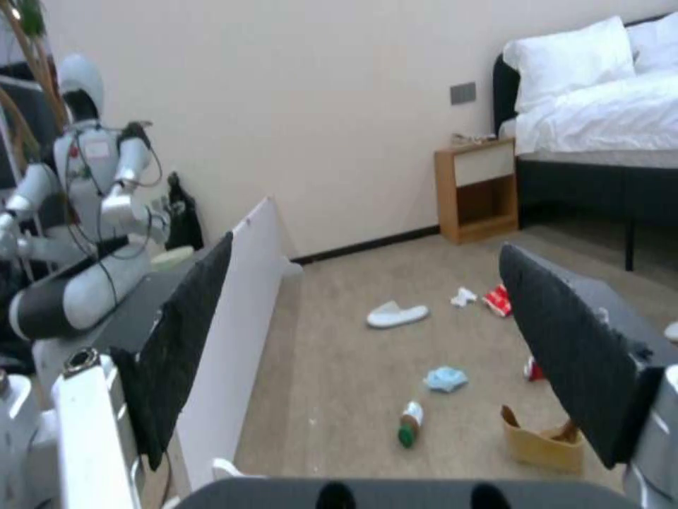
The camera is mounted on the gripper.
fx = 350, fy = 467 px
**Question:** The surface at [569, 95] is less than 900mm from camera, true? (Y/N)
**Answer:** N

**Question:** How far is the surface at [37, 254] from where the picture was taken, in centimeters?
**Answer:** 142.9

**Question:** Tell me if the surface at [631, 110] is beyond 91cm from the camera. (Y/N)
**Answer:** Y

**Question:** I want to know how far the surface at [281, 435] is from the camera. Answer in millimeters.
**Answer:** 1012

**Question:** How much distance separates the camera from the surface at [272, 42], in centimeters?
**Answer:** 217.8

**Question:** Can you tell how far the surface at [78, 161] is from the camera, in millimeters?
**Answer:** 1420

